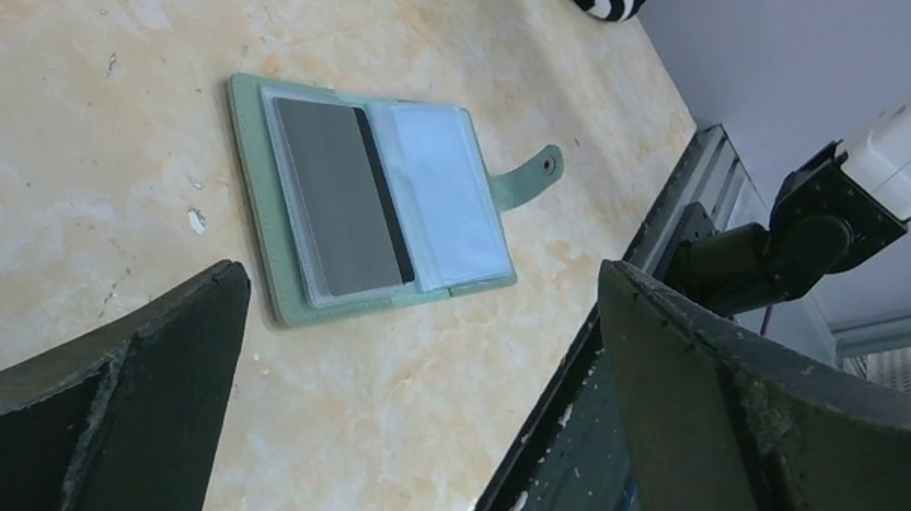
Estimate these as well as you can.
- forward reach from the fingertips to the wallet: 103 mm
